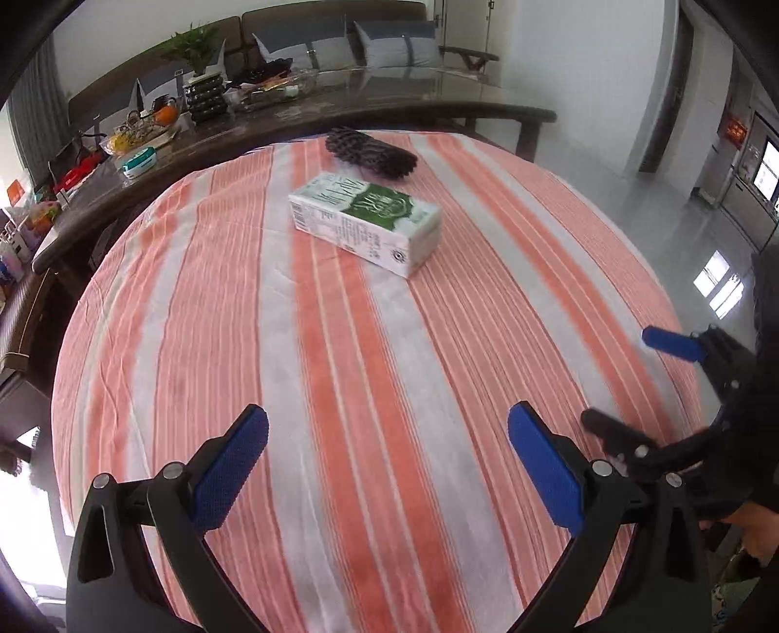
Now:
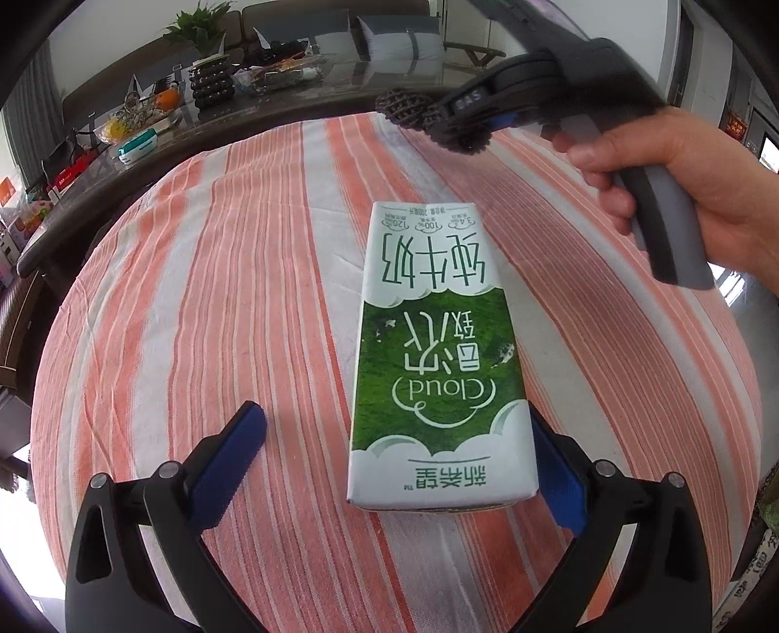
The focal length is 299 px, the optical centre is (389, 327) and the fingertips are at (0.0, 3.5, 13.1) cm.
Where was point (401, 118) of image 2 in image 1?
[344, 155]
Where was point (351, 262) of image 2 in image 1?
[283, 272]
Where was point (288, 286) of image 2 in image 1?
[239, 289]
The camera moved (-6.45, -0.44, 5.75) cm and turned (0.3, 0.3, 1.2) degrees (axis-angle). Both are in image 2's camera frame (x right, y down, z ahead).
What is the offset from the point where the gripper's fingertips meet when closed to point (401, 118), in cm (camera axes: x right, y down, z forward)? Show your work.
In image 1: (344, 155)
Lens distortion: too large to triangulate
Depth by eye ≈ 23.8 cm
Right of the camera ≈ 1.2 cm
Down from the camera ≈ -20.2 cm
From the fingertips = (right, down, depth) − fingertips = (1.2, -20.2, 23.8) − (0.0, 3.5, 13.1) = (1.2, -23.7, 10.7) cm
Between the fingers? no
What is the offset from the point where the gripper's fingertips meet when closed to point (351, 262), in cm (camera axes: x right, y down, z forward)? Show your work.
In image 1: (283, 272)
Lens distortion: too large to triangulate
Depth by eye ≈ 16.0 cm
Right of the camera = (x − centre x) × depth ÷ focal length = (351 − 389) × 16.0 ÷ 299 = -2.0 cm
Down from the camera = (y − centre y) × depth ÷ focal length = (262 − 327) × 16.0 ÷ 299 = -3.5 cm
From the fingertips = (right, down, depth) − fingertips = (-2.0, -3.5, 16.0) − (0.0, 3.5, 13.1) = (-2.0, -7.0, 2.9) cm
Between the fingers? no
